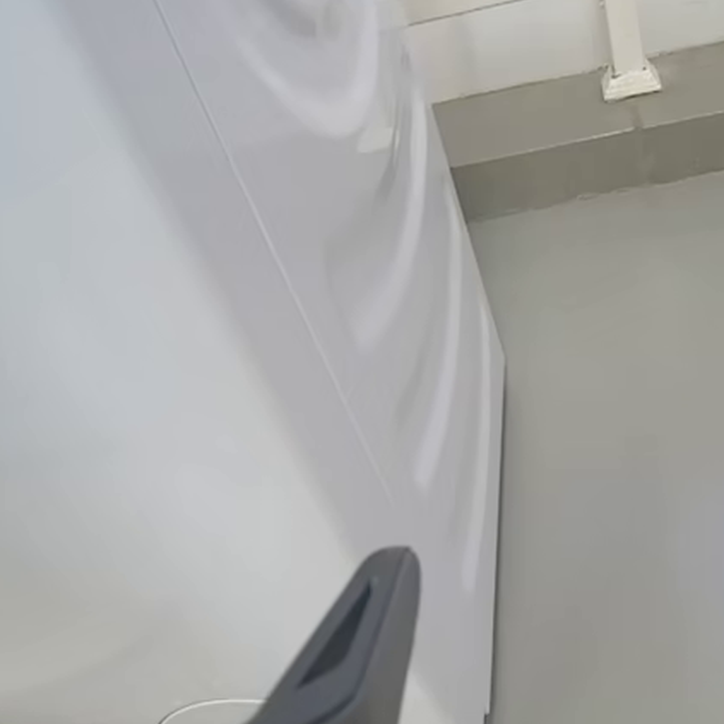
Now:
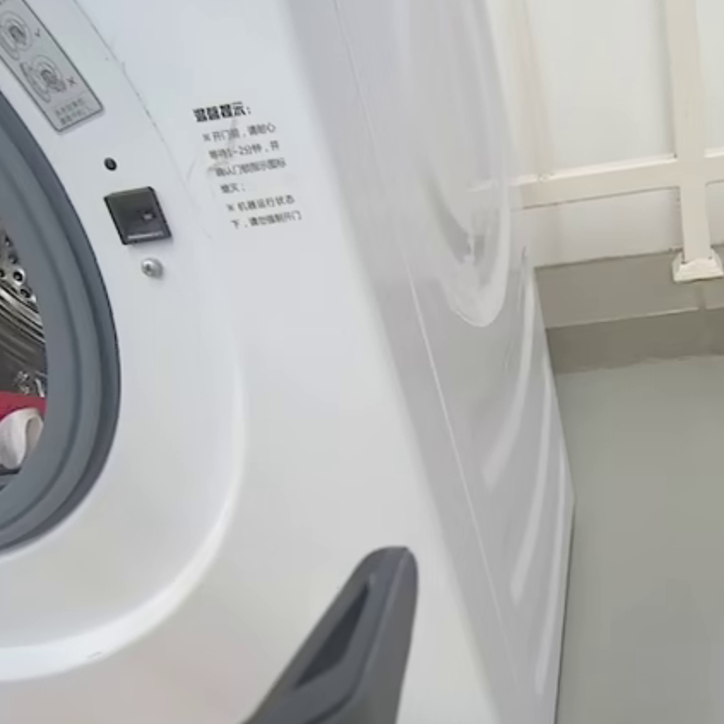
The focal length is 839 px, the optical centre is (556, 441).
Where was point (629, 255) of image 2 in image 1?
[553, 78]
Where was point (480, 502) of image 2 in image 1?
[351, 370]
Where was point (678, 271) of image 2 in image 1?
[608, 87]
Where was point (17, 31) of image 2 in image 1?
out of view
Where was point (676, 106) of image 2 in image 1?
out of view
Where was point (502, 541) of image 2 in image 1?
[394, 418]
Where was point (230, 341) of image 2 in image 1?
out of view
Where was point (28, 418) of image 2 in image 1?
out of view
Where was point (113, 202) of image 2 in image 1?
out of view
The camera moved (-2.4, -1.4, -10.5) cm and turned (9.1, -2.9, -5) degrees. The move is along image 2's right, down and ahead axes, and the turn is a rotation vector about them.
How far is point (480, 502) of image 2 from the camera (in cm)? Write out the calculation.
Match in image 1: (351, 370)
Lens distortion: small
With the camera's turn undone = (351, 370) rotated by (-9.1, 2.9, 5) degrees = (397, 488)
Shift in x = 397 - 480 = -83 px
Pixels from centre = 397 - 556 = -159 px
Depth = (focal length · move right - pixels from centre · move ahead) / shift = (839 · (-2.4) - (-159) · (-10.5)) / (-83) = (-2013.6 - 1669.5) / (-83) = -3683.1 / (-83) = 44.4 cm
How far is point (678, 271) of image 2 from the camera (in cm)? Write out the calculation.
Match in image 1: (608, 87)
Lens distortion: small
With the camera's turn undone = (608, 87) rotated by (-9.1, 2.9, 5) degrees = (671, 241)
Shift in y = 241 - 271 = -30 px
Pixels from centre = 241 - 441 = -200 px
Depth = (focal length · move down - pixels from centre · move ahead) / shift = (839 · (-1.4) - (-200) · (-10.5)) / (-30) = (-1174.6 - 2100) / (-30) = -3274.6 / (-30) = 109.2 cm
